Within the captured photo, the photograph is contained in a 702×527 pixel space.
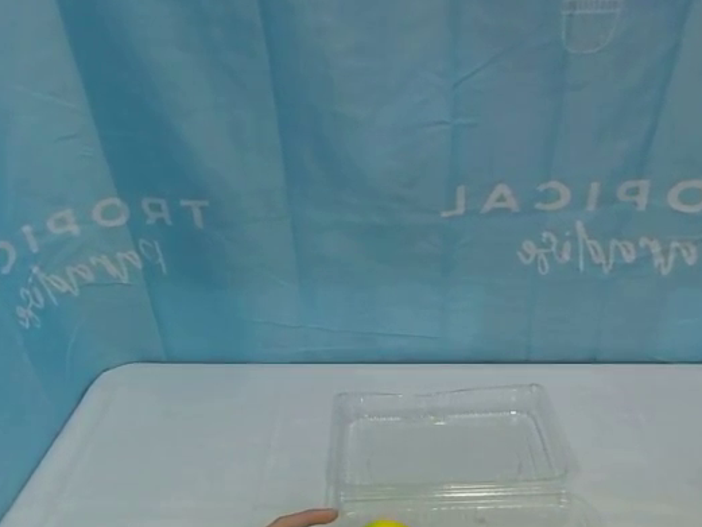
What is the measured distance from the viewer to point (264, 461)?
0.669 metres

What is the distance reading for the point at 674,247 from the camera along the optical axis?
0.706 meters

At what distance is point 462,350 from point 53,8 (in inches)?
24.01

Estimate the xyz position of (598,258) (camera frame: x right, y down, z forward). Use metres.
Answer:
(0.273, -0.004, 0.734)

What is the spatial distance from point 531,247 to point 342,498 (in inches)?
14.27

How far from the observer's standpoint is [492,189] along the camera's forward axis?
2.303 ft

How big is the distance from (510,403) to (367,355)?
0.679 feet

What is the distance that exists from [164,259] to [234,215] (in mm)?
113

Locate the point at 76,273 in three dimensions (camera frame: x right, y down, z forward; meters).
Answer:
(-0.315, 0.014, 0.737)

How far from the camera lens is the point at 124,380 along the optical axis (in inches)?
32.26

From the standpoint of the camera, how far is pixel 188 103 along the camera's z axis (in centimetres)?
65.3

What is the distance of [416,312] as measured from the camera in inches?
31.26

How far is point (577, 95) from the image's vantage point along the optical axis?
0.646m

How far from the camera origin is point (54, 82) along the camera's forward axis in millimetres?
642

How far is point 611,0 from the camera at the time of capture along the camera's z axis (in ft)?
1.968

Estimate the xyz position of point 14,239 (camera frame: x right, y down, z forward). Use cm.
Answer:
(-34.6, -2.6, 66.2)
